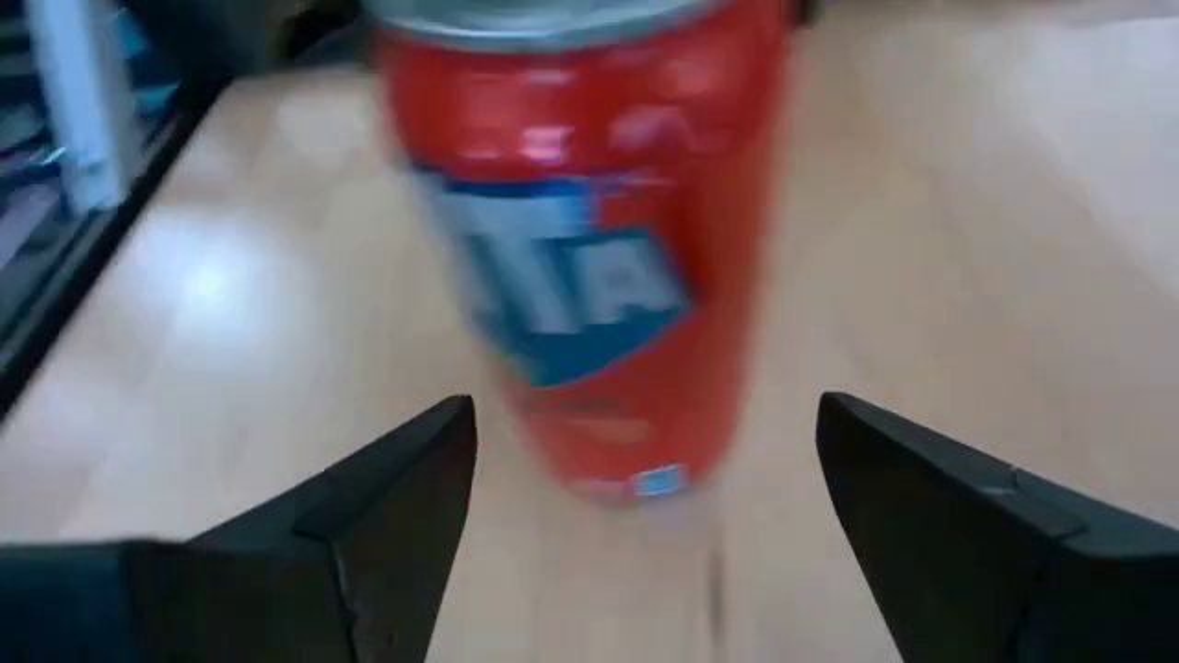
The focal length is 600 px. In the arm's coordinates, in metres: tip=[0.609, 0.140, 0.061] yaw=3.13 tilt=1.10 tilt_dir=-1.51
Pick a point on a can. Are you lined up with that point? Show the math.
Can: at (581, 240)
Going straight down, the gripper lands at: (662, 552)
Gap right in the image ≈ -0.005 m
Gap up in the image ≈ 0.008 m
Image right, in the arm's axes = (cos(yaw), sin(yaw)) = (cos(3.13), sin(3.13)) = (-1.000, 0.012)
Image up, in the arm's axes = (-sin(yaw), cos(yaw)) = (-0.012, -1.000)
Move = gap right × image right + gap up × image up = -0.005 × (-1.000, 0.012) + 0.008 × (-0.012, -1.000) = (0.005, -0.008) m
Goal = tip + move = (0.609, 0.140) + (0.005, -0.008) = (0.614, 0.132) m
Distance to move = √(0.005² + (-0.008)²) = 0.009 m
Lined up (within 0.02 m)? 0.009 < 0.02, so yes
